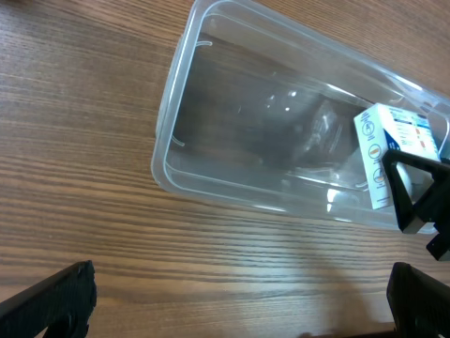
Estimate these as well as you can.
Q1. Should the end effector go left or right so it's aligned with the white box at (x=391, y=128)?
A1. Right.

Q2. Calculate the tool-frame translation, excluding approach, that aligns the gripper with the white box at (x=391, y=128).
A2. Right 0.151m / down 0.026m.

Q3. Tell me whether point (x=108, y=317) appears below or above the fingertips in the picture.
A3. Below.

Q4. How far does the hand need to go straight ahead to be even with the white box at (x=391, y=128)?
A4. 0.226m.

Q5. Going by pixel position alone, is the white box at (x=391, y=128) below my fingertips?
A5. No.

